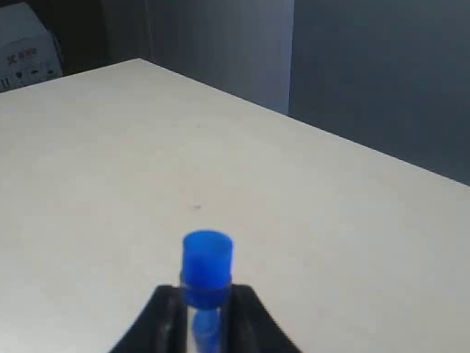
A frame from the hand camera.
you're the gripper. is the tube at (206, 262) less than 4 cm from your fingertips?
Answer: yes
